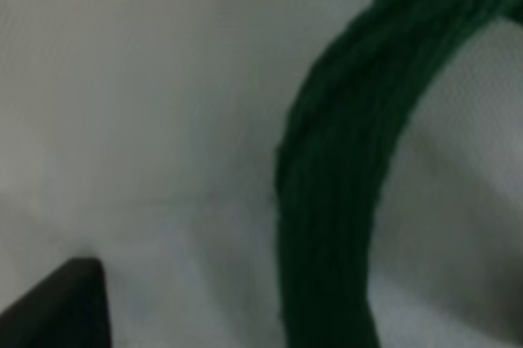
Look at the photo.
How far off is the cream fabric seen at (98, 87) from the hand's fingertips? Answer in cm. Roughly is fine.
Close to 5 cm.
